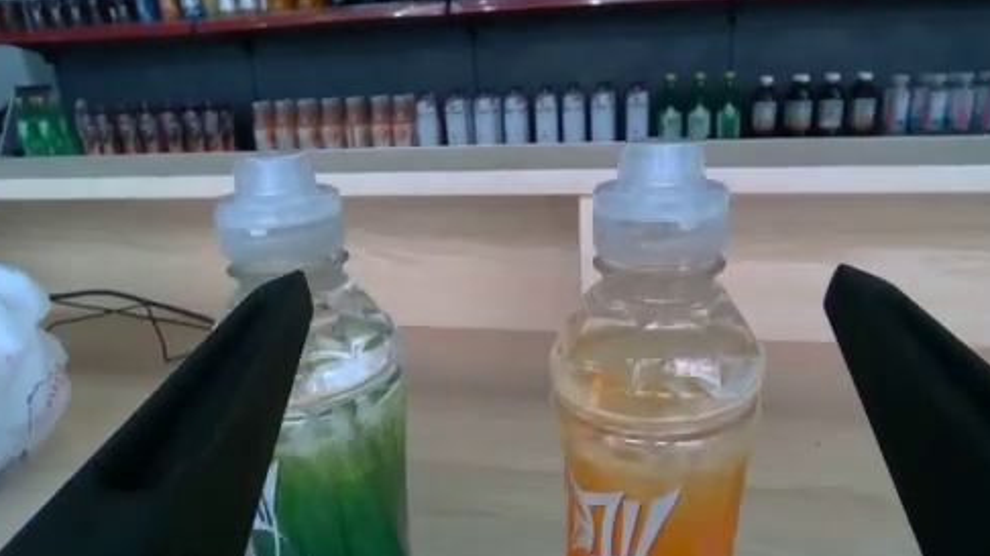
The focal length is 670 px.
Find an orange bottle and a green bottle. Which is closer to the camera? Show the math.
Orange bottle: at (656, 440), depth ≈ 18.1 cm
Green bottle: at (314, 459), depth ≈ 21.9 cm
Depths: 18.1 < 21.9
Answer: orange bottle
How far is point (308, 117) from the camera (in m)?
1.96
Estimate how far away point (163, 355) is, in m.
0.66
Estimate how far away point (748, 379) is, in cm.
17.9
